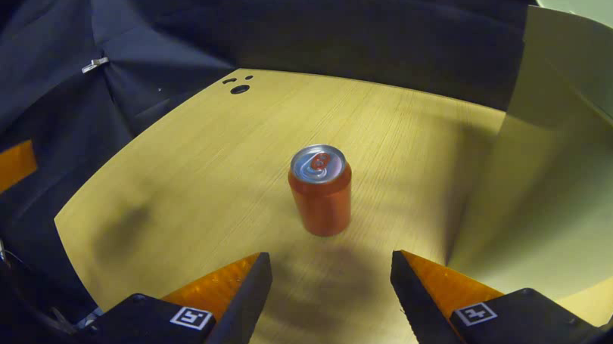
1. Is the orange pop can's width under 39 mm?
no
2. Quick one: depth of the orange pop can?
roughly 217 mm
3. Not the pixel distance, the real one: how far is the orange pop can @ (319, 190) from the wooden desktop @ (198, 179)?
roughly 274 mm
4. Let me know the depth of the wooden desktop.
roughly 382 mm
